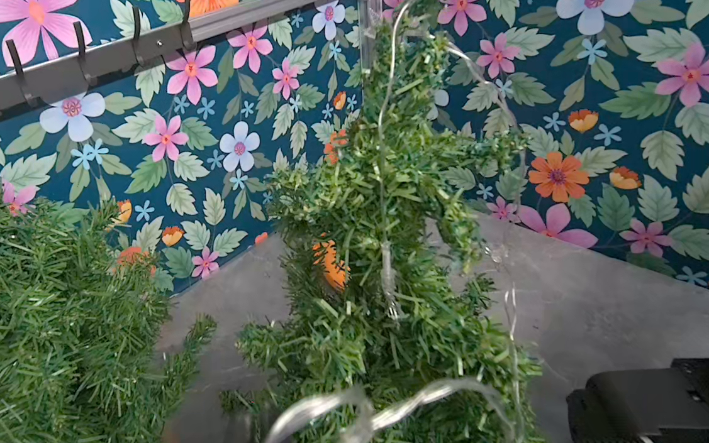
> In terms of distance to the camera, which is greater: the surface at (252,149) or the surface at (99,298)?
the surface at (252,149)
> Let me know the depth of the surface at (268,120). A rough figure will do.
about 76 centimeters
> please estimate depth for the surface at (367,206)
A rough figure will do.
about 22 centimeters
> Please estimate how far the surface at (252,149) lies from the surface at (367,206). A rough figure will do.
about 58 centimeters
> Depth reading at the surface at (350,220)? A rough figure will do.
about 22 centimeters
